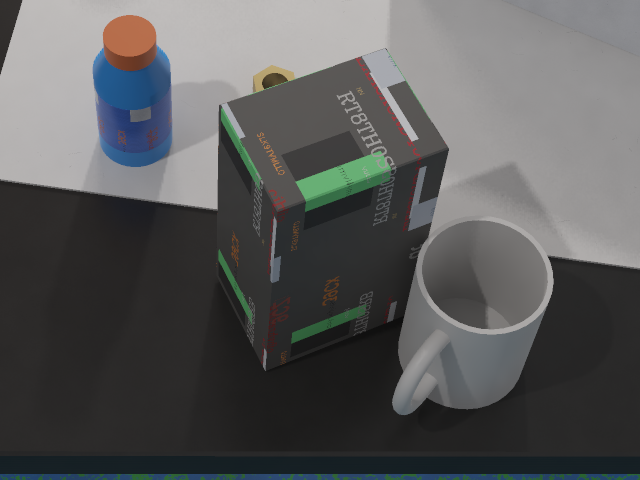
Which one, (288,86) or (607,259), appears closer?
(288,86)

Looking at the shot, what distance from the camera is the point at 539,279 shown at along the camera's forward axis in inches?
32.43

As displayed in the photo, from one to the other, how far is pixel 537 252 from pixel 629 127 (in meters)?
0.191

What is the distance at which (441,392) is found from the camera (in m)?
0.850

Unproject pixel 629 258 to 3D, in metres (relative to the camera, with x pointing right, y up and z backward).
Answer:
(0.186, -0.011, -0.919)

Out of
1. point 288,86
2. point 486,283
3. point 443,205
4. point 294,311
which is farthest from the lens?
point 443,205

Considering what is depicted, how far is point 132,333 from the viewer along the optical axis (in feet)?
2.862

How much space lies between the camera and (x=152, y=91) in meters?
0.875

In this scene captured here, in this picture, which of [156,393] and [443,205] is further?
[443,205]

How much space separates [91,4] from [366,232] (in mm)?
314

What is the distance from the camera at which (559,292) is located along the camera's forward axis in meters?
0.905

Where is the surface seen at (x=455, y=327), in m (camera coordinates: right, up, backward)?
(0.070, -0.045, -0.788)

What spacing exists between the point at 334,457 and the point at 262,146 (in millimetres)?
198

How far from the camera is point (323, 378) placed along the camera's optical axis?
0.865 m

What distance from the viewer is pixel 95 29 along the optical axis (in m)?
0.985

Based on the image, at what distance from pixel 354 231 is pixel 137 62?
17.5cm

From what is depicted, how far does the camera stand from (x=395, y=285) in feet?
2.783
